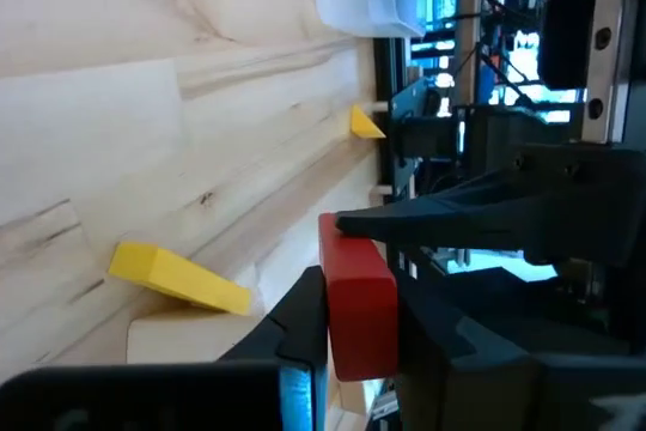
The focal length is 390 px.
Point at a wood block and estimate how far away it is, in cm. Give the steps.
Location: (145, 263)
Edges: (176, 295), (189, 262)
Size in pixels = sqrt((189 - 176)**2 + (295 - 262)**2) = 35 px
Real size ~ 1.5 cm
Depth = focal length * real size / size in pixels = 390 * 1.5 / 35 = 16.7 cm
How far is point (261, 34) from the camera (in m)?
0.250
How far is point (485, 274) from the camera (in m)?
0.148
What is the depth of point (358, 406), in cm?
42.9
